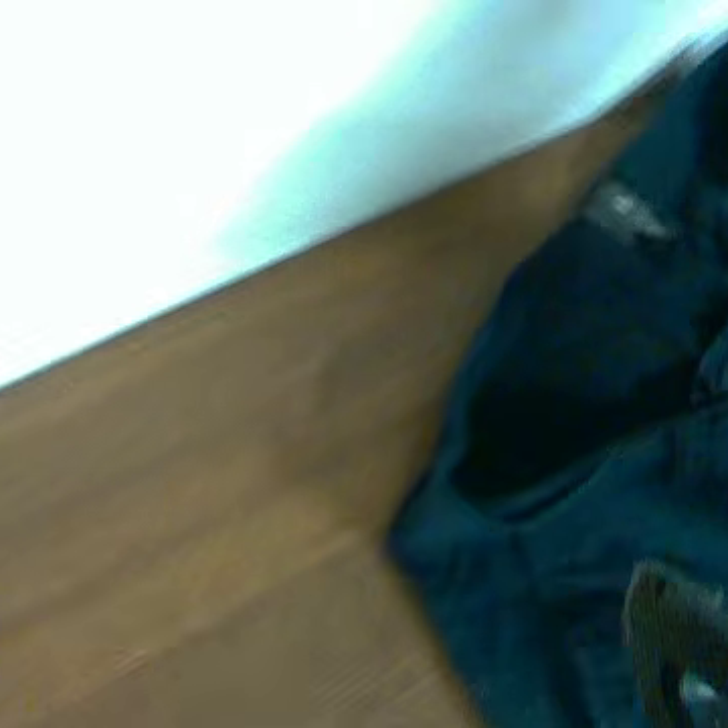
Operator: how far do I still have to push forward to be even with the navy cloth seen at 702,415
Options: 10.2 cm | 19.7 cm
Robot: 19.7 cm
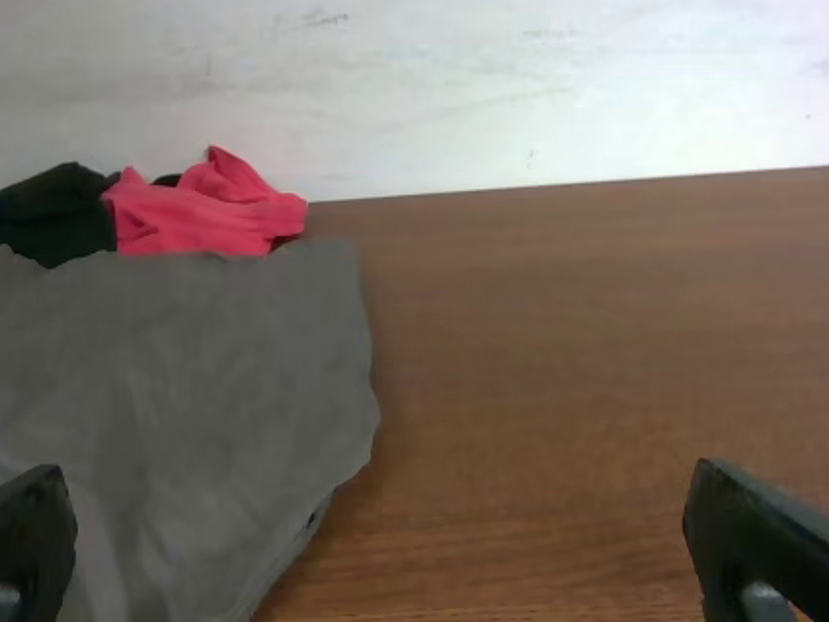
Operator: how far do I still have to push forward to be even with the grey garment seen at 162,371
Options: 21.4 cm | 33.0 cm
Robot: 21.4 cm
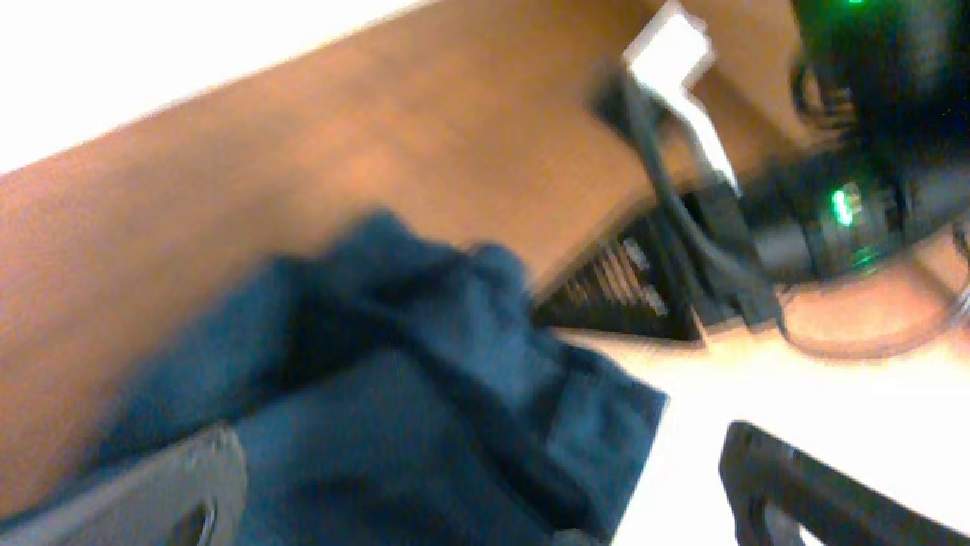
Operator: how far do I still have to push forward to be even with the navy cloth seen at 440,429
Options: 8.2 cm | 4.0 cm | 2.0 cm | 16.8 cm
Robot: 16.8 cm
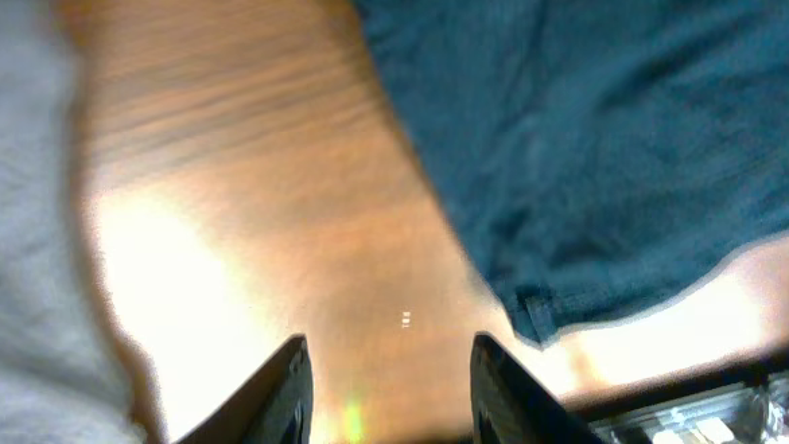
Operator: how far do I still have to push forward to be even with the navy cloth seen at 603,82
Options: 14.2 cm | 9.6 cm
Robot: 14.2 cm
